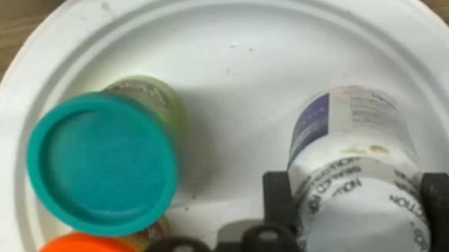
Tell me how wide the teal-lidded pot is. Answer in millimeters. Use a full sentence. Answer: To grasp the teal-lidded pot, the gripper must open about 51 millimetres.
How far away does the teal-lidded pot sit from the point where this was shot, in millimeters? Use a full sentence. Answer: The teal-lidded pot has a depth from the camera of 191 millimetres.
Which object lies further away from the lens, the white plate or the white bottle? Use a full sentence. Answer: Of the white plate and the white bottle, the one with the larger depth is the white plate.
